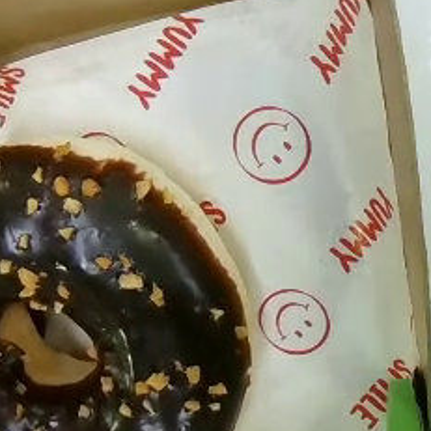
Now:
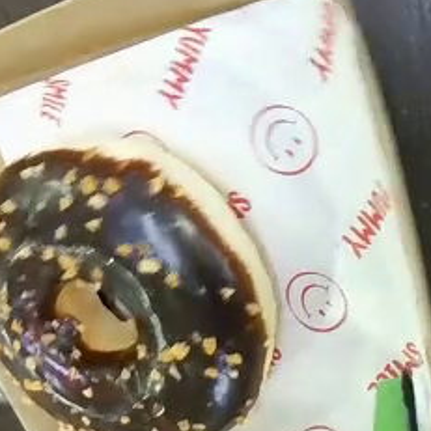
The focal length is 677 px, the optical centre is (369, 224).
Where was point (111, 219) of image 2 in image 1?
moved
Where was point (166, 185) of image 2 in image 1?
moved
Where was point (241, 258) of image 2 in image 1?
moved
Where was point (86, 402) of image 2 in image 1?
moved
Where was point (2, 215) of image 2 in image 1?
moved
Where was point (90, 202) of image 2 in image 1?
moved
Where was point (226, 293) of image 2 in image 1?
moved
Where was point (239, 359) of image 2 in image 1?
moved
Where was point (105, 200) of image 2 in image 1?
moved
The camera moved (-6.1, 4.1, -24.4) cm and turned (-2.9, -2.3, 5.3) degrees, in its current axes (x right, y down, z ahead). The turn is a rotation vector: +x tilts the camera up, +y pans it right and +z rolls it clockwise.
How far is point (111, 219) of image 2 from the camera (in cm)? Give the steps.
Same point in image 1: it moved, so can't triangulate
Depth ~ 15.2 cm
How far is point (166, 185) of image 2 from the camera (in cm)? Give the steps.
Same point in image 1: it moved, so can't triangulate
Depth ~ 15.3 cm
